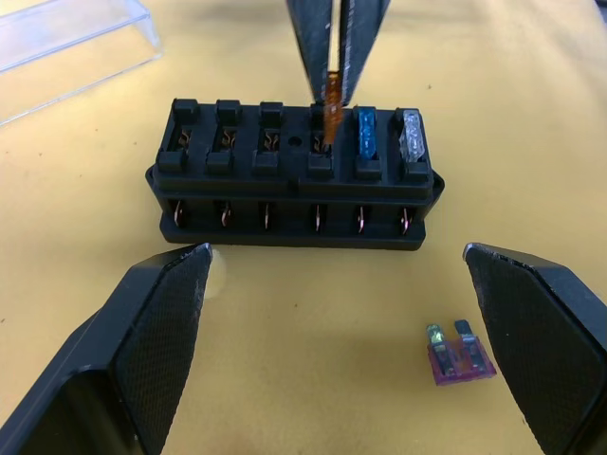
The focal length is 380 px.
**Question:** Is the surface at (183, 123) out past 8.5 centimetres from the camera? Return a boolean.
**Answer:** True

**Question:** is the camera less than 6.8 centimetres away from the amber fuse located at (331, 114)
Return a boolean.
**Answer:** False

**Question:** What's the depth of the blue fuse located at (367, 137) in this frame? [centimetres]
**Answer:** It's about 11.9 centimetres away.

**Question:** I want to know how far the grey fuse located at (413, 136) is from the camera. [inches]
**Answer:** I'd say 4.7 inches.

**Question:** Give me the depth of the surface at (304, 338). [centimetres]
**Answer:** The depth is 11.9 centimetres.

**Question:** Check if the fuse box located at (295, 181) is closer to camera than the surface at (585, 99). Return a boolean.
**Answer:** True

